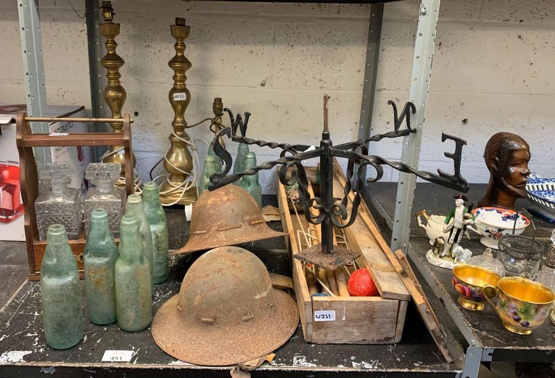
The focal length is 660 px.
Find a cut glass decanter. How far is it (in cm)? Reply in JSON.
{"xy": [58, 200], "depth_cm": 152.2}
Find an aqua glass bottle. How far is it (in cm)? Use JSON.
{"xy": [60, 291], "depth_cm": 129.8}
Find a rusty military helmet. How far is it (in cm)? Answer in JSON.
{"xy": [224, 312], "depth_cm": 133.8}
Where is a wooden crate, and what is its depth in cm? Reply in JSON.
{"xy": [351, 309], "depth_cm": 134.2}
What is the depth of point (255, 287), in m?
1.364
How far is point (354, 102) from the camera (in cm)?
218.0
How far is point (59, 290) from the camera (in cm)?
129.7
